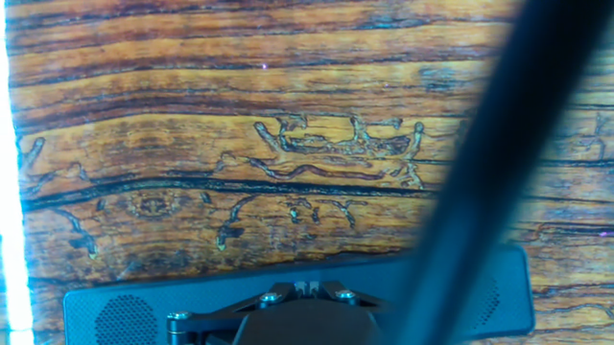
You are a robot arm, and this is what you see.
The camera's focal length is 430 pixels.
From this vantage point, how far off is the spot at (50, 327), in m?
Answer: 0.360
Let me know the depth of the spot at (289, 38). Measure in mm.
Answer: 348
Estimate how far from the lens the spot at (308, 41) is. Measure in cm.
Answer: 34.8
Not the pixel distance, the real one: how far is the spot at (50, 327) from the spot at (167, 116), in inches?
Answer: 7.9
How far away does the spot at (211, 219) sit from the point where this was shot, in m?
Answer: 0.352
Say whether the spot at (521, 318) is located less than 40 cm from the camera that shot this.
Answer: yes
